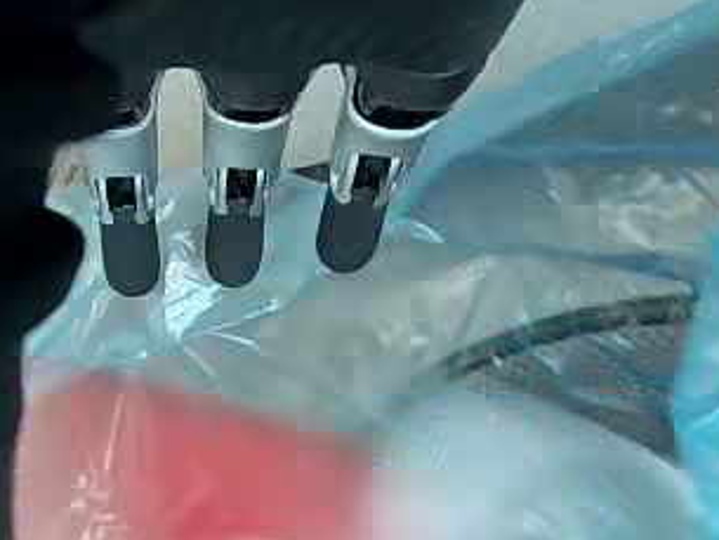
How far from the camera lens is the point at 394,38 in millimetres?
85

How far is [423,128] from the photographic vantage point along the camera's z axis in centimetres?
13.2

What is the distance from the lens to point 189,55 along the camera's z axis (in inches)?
2.94

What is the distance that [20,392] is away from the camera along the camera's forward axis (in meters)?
0.065

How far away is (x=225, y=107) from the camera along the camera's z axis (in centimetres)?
12.0

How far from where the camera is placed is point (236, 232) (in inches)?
6.34

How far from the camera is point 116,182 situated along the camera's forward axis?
0.441 ft
